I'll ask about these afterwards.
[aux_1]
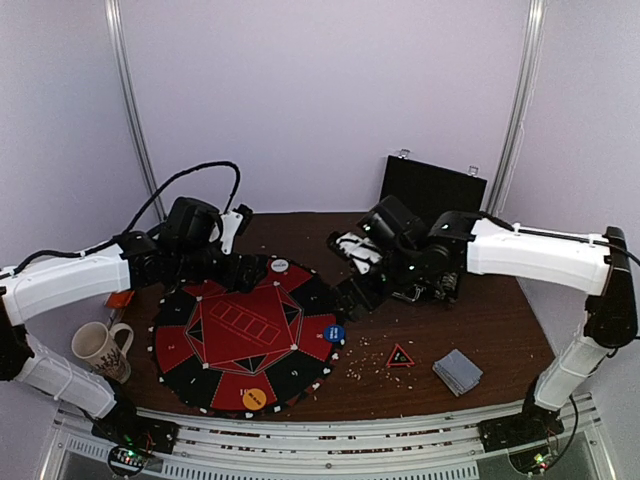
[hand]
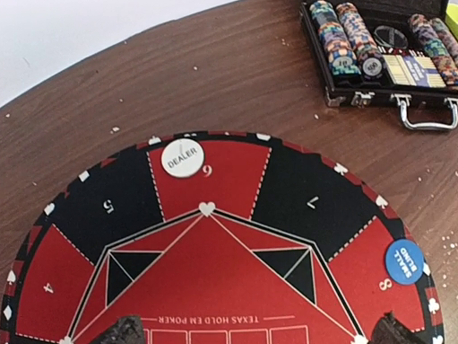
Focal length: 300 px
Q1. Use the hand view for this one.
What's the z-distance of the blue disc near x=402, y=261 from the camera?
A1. 28.3 cm

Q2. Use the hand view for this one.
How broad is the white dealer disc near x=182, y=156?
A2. 4.8 cm

